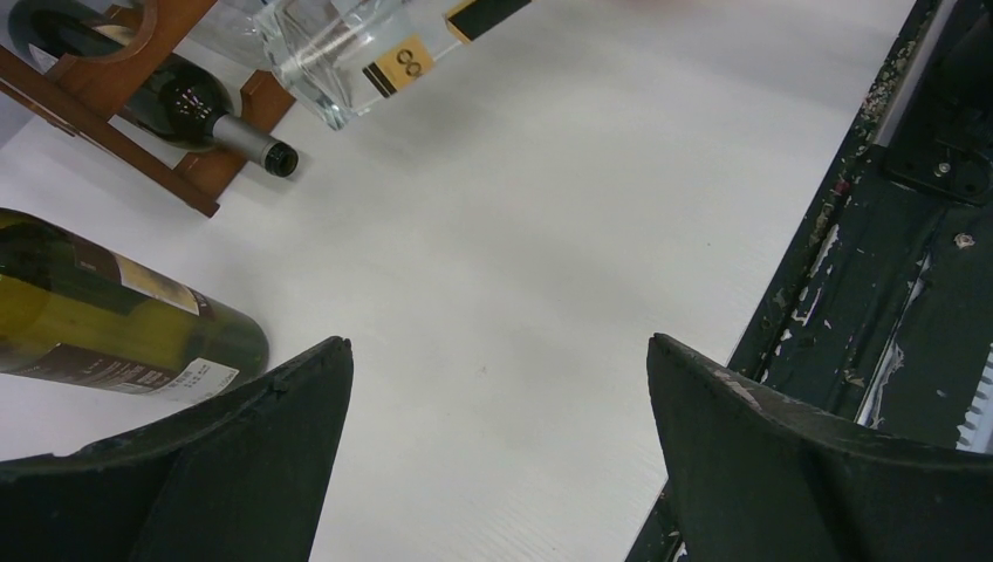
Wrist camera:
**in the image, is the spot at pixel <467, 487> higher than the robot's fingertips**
No.

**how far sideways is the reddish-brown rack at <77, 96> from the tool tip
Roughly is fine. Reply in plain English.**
Centering the tool tip on the reddish-brown rack calls for a sideways translation of 27 centimeters to the left.

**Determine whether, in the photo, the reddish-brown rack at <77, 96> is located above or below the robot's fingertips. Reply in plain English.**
In the photo, the reddish-brown rack at <77, 96> is above the robot's fingertips.

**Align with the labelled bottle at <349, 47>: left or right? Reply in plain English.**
Horizontally, the labelled bottle at <349, 47> is offset from the gripper to the left.

